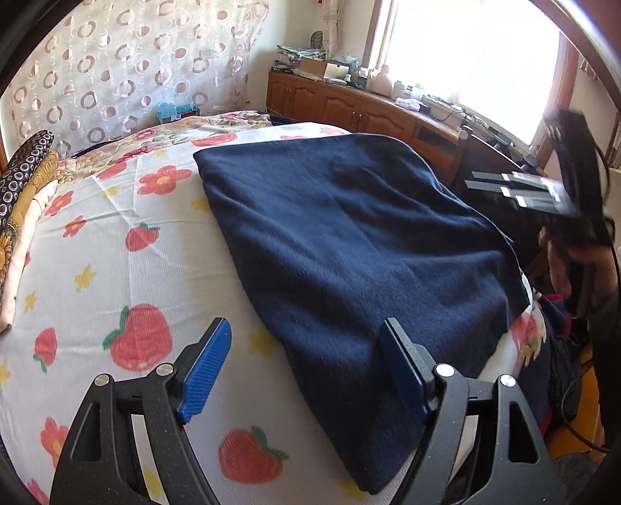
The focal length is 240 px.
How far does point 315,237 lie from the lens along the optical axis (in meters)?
0.18

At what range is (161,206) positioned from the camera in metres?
0.20

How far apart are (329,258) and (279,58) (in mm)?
2177

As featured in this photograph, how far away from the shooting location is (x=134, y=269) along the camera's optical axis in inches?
5.87

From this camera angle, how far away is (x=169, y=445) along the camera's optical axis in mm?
40

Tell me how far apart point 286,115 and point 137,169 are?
1.84m

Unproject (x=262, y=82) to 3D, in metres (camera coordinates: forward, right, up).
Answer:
(1.673, -0.368, 1.580)

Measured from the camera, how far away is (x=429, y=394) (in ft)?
0.20

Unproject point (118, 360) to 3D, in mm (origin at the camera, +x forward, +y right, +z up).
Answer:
(105, -115, -61)

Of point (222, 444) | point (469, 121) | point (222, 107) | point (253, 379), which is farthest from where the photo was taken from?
point (222, 107)

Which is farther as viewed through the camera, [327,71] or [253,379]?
[327,71]

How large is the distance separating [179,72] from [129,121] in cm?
53.3

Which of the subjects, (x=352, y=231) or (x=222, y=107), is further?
(x=222, y=107)

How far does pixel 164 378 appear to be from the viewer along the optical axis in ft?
0.21

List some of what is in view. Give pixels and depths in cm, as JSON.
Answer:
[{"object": "strawberry sheet", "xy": [116, 241], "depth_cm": 16.3}, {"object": "navy garment", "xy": [349, 241], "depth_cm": 18.4}]

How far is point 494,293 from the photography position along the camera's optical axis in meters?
0.15

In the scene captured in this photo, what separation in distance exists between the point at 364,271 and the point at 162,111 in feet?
6.41

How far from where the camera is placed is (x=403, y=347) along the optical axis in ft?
0.29
